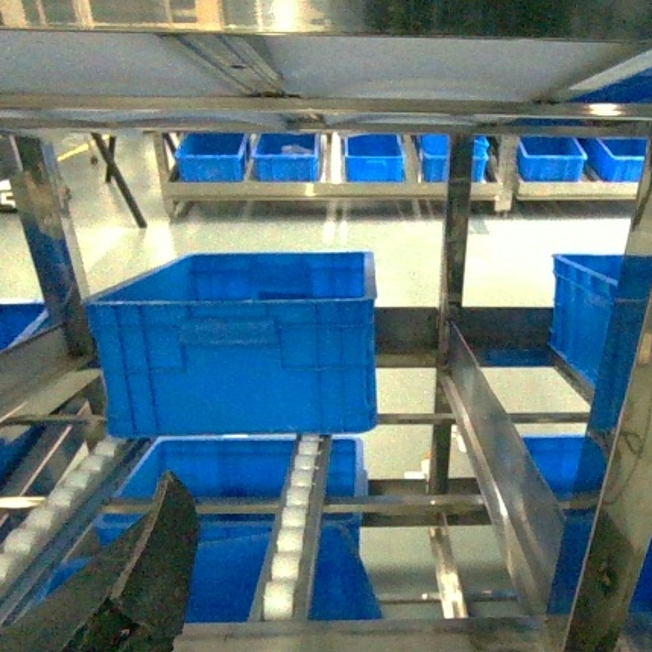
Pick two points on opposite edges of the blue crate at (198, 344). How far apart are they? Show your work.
Real size ≈ 30.0 cm
Endpoints: (100, 347), (375, 341)
Size in pixels = √((375 - 100)² + (347 - 341)²) = 275 px
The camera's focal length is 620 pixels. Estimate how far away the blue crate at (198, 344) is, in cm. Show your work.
Distance from the camera = focal length × real size / size in pixels = 620 × 30.0 / 275 = 67.6 cm
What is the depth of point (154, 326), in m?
0.657
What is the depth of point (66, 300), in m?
1.024
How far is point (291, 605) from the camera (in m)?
0.469
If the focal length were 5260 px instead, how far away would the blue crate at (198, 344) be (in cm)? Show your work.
Distance from the camera = focal length × real size / size in pixels = 5260 × 30.0 / 275 = 573.8 cm
